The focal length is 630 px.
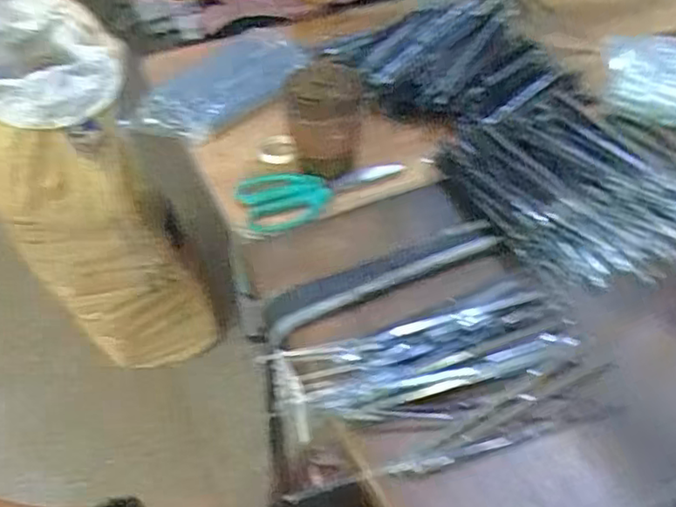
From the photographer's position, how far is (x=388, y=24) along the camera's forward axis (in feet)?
2.980

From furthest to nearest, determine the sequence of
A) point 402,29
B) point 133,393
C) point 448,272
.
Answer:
1. point 133,393
2. point 402,29
3. point 448,272

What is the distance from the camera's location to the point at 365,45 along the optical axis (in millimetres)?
870

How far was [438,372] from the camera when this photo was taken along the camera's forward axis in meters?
0.491

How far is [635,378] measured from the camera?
1.625ft

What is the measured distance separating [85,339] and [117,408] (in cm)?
16.3

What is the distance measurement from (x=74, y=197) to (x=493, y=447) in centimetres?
74.9

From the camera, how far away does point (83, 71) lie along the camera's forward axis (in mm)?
881

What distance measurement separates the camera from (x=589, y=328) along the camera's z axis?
525mm

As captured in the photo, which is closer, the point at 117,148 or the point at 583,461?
the point at 583,461

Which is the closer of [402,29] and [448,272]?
[448,272]

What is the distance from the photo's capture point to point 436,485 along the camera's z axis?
0.438 meters

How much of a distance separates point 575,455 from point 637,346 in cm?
12.1

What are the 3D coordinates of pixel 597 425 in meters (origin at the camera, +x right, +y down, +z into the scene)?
(0.193, 0.127, 0.468)

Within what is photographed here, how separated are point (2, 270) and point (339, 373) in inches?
44.92

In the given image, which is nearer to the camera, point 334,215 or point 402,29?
point 334,215

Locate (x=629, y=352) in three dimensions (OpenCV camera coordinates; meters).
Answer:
(0.238, 0.081, 0.512)

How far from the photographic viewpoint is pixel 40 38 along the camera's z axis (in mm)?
1089

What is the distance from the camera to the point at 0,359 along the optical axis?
1310 millimetres

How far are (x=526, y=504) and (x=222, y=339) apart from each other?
3.099 feet

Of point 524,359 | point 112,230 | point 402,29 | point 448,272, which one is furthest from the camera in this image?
point 112,230

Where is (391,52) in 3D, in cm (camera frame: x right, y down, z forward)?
(7.0, -26.4, 82.3)

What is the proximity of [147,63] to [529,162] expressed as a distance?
570mm
